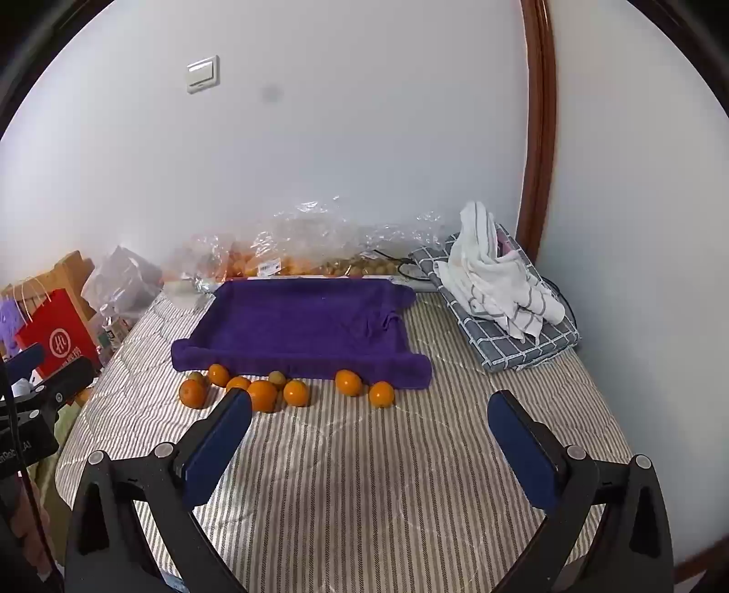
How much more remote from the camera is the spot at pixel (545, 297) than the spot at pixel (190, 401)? 111 mm.
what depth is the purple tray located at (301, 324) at 474 mm.
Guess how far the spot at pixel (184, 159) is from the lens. 510 mm.
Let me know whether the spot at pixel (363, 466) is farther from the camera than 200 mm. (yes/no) Yes.
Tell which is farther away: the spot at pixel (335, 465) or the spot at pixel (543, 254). The spot at pixel (543, 254).
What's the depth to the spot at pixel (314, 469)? 273 mm.
